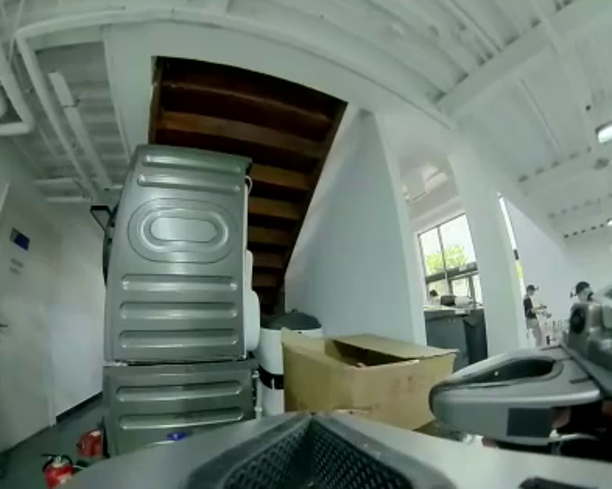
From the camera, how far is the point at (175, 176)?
The point at (175, 176) has a depth from the camera of 83.7 cm.
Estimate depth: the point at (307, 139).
Relative to the camera, the point at (307, 139) sits at a depth of 177.9 cm.
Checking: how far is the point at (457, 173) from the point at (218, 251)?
distance from the point at (457, 173) to the point at (218, 251) is roughly 190.7 cm
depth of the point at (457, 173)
The distance between the lens and the point at (457, 173) is 176.5 cm.
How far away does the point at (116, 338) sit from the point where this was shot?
The point at (116, 338) appears at a camera distance of 56.3 cm.
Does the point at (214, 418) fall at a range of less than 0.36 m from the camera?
No
